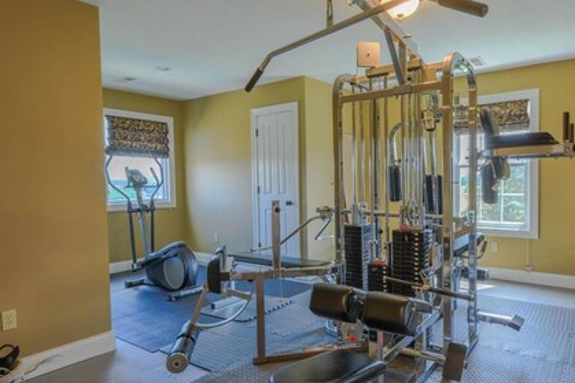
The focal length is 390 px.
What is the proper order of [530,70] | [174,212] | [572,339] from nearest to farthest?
1. [572,339]
2. [530,70]
3. [174,212]

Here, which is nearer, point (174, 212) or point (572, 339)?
point (572, 339)

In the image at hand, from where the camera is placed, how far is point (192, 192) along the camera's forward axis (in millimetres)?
6477

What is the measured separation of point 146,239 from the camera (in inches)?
196

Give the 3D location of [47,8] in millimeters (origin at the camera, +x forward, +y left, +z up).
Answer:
(2869, 1579, 1227)

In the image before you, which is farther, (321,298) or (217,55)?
(217,55)

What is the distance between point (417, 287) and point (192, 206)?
482 centimetres

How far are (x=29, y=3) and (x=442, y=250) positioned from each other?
3.11 metres

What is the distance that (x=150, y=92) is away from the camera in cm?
600

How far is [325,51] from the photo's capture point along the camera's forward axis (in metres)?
3.88

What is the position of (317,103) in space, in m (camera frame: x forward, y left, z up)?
(5.05, -0.42, 1.14)

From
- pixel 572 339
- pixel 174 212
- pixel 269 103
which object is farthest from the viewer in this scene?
pixel 174 212

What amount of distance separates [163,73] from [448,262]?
4.02 meters

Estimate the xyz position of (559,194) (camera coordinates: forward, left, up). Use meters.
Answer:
(3.91, -3.01, -0.03)

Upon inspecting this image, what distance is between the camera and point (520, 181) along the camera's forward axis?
4.23 metres

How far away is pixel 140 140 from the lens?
5.93 m

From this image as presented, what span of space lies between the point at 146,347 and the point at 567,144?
3.42 meters

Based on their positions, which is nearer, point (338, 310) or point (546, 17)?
point (338, 310)

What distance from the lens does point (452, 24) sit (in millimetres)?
3051

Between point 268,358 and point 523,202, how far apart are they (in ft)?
11.1

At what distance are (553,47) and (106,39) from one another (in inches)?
166

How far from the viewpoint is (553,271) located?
399cm

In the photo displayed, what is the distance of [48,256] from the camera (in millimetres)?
2910
